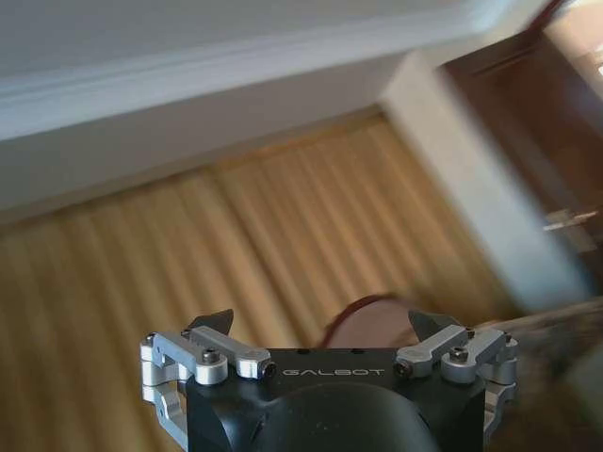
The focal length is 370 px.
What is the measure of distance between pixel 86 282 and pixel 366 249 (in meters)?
1.244

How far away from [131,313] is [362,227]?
44.29 inches

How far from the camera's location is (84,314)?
1415 millimetres

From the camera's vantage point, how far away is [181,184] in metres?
1.741

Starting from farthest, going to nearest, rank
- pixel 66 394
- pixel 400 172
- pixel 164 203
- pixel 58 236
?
pixel 400 172 > pixel 164 203 > pixel 58 236 > pixel 66 394

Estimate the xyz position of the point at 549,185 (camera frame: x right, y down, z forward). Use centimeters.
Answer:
(94.3, -17.0, 141.2)

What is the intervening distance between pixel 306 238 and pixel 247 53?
857mm

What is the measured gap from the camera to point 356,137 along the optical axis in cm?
208.1

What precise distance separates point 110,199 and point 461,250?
5.517ft

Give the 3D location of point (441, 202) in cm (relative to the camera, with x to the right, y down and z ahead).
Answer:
(72.2, -14.4, 194.1)

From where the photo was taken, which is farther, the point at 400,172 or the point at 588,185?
the point at 400,172

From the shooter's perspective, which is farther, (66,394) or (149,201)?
(149,201)

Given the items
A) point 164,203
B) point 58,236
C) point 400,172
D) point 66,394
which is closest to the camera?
point 66,394

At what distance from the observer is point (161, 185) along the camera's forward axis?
1717 millimetres

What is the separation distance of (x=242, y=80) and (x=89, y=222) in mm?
898

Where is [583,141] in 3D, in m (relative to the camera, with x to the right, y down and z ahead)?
(1.063, -0.337, 1.398)

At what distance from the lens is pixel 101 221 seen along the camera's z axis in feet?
5.192

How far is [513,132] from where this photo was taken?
4.860 feet

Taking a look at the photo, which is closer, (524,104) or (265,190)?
(524,104)

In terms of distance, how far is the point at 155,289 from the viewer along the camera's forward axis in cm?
153.3

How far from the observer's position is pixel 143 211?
165.5 cm

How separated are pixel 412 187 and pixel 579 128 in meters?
0.772

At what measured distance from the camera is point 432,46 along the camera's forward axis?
1606 mm
